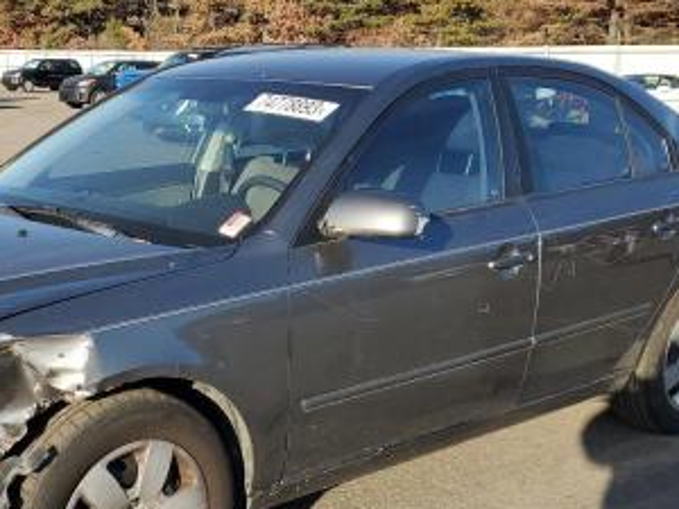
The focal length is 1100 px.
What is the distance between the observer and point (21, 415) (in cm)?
270

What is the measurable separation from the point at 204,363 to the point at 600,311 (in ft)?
6.68

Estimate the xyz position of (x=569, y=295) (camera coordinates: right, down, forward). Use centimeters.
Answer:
(87, 16, 435)

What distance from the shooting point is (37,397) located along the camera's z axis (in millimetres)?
2734

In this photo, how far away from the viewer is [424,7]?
5595 centimetres

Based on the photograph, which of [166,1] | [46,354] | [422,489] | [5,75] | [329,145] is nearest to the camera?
[46,354]

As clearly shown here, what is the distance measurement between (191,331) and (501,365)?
4.76 ft

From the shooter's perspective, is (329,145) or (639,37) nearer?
(329,145)

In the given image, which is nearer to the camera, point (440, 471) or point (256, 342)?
point (256, 342)

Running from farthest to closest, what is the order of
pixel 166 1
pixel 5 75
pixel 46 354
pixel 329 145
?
pixel 166 1
pixel 5 75
pixel 329 145
pixel 46 354

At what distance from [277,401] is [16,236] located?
38.6 inches

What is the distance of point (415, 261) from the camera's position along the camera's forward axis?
3.70m

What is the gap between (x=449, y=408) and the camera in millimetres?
3921

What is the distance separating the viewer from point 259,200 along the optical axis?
3.55 metres

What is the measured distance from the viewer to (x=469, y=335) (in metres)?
3.92

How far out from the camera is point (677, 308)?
502 cm

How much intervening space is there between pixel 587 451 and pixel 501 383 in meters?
0.96

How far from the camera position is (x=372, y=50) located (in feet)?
15.3

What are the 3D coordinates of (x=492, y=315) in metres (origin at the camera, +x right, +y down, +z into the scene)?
(0.53, 0.22, 3.99)

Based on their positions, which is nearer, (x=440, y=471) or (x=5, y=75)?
(x=440, y=471)

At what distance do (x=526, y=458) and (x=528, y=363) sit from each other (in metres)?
0.70

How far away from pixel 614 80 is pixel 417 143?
149 centimetres

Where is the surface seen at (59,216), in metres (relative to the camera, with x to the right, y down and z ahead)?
(-0.95, -0.13, 3.66)
